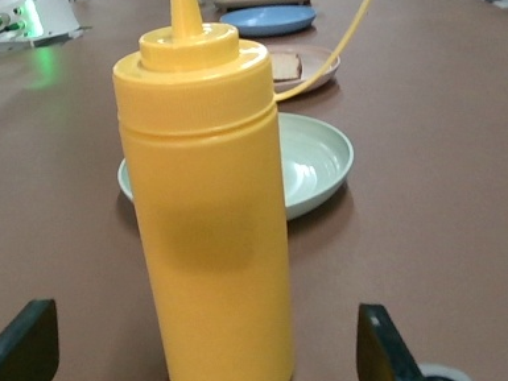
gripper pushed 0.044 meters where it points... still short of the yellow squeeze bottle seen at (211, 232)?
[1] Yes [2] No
2
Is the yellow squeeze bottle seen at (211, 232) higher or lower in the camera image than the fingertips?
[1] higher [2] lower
1
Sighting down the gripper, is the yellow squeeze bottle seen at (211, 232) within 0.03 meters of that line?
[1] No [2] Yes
2
